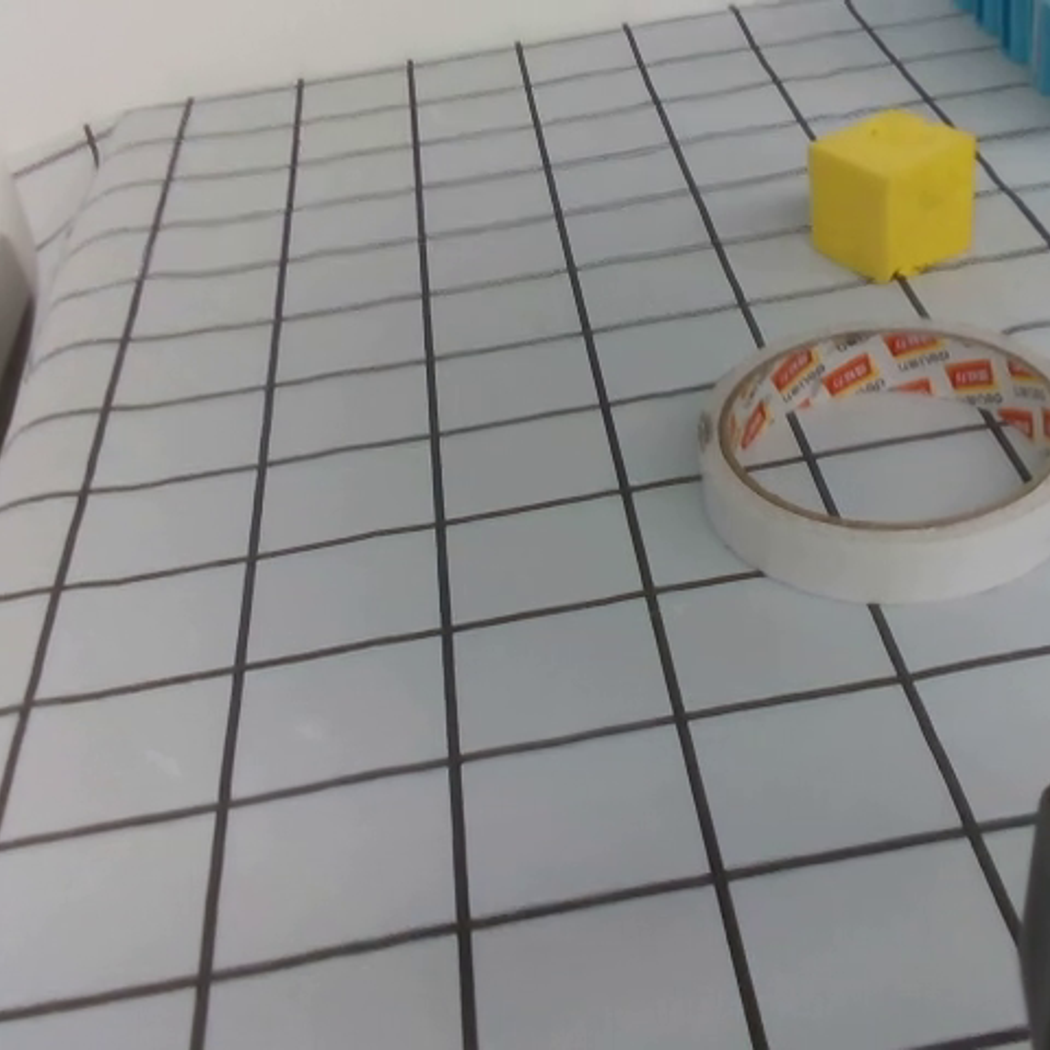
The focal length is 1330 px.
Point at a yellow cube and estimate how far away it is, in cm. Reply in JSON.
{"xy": [891, 176], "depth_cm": 39.0}
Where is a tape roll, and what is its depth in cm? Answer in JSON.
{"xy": [974, 552], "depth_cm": 29.8}
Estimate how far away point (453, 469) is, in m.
0.365
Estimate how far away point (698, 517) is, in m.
0.337
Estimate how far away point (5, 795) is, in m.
0.290
